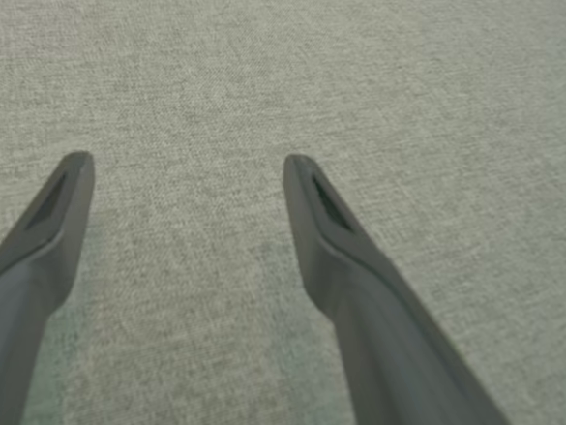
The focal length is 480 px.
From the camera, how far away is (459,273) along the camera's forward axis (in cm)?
14.3

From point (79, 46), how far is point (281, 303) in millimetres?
104

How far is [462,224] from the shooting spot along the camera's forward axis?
0.503 feet

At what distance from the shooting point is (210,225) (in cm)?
12.3

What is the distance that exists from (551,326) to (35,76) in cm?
16.1

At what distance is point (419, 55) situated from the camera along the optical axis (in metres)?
0.201

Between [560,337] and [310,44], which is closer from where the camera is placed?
[560,337]

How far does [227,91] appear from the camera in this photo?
0.153 meters

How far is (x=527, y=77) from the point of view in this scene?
0.216 meters

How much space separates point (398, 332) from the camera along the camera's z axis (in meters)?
0.074

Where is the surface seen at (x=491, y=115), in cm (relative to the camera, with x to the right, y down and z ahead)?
(7.6, -3.7, 19.0)

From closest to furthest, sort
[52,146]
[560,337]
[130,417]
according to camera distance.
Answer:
1. [130,417]
2. [52,146]
3. [560,337]

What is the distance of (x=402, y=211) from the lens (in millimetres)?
148

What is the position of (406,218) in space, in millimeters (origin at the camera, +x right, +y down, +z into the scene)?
(34, 1, 147)

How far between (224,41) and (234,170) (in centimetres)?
6.1

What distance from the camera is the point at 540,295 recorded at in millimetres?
149

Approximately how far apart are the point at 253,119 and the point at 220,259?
0.052m

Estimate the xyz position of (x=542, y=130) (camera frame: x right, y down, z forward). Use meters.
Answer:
(0.095, -0.032, 0.194)

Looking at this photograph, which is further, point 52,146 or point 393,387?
point 52,146

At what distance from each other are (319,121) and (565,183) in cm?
8.6

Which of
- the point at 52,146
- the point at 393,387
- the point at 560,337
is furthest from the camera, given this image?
the point at 560,337

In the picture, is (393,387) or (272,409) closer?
(393,387)

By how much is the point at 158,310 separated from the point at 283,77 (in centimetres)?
9.5
